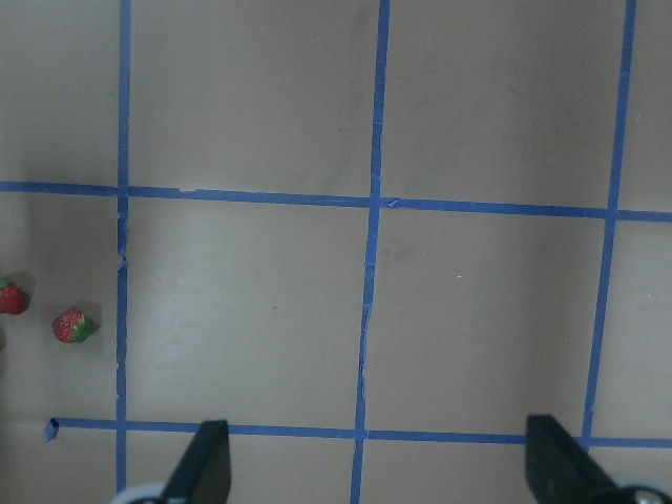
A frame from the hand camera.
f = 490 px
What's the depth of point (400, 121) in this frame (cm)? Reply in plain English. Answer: Point (400, 121) has a depth from the camera of 46.7 centimetres.
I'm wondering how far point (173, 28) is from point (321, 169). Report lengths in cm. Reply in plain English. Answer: The distance separating point (321, 169) and point (173, 28) is roughly 18.9 centimetres.
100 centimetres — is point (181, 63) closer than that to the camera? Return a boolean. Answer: true
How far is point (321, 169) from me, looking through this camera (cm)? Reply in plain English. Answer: Looking through the camera, point (321, 169) is about 47.0 centimetres away.
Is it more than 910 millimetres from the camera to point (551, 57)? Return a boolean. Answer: false
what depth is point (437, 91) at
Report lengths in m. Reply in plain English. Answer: The distance from the camera to point (437, 91) is 0.464 metres.
